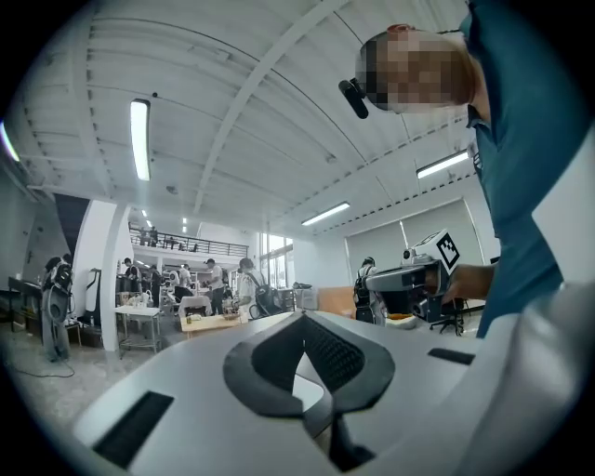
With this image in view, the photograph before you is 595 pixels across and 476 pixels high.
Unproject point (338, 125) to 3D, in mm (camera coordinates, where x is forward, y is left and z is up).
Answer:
(1321, -461, 1344)

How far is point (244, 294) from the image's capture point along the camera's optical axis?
1639 mm

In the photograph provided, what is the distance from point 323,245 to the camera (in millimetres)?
4820

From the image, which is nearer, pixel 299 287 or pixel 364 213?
pixel 364 213

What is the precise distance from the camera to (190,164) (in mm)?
1569

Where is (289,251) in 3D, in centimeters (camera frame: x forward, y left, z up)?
(586.9, 39.4, -41.0)

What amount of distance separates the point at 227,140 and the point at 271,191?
118.1cm

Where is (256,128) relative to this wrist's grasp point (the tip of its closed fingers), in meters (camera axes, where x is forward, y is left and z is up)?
(1.189, 0.492, 1.335)

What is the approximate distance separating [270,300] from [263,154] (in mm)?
1906

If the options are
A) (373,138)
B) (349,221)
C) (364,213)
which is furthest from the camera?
(349,221)

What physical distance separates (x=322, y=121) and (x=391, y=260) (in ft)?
11.646

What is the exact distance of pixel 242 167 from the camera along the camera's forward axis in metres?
1.842

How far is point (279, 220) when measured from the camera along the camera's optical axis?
368.7cm

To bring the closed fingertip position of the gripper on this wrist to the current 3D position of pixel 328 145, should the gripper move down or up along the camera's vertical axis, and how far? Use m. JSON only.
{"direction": "up", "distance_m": 1.311}

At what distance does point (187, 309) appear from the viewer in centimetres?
253.3

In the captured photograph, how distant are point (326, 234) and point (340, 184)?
2.509 metres

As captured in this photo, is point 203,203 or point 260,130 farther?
point 203,203

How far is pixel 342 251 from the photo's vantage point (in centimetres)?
428.5

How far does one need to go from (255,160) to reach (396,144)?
2005mm

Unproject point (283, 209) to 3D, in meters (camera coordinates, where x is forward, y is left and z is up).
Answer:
(3.189, 0.368, 0.746)

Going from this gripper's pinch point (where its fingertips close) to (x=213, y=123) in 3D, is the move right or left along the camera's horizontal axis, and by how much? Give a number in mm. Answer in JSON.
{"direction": "left", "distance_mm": 944}

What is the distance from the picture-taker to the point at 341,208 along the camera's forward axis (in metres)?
2.536

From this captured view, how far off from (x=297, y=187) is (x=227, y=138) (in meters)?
1.395

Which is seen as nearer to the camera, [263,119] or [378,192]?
[263,119]

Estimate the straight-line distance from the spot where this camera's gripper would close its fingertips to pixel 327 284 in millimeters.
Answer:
4681

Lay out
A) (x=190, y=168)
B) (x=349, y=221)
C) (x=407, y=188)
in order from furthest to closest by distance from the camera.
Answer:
(x=349, y=221) → (x=407, y=188) → (x=190, y=168)

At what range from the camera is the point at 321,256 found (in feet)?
15.844
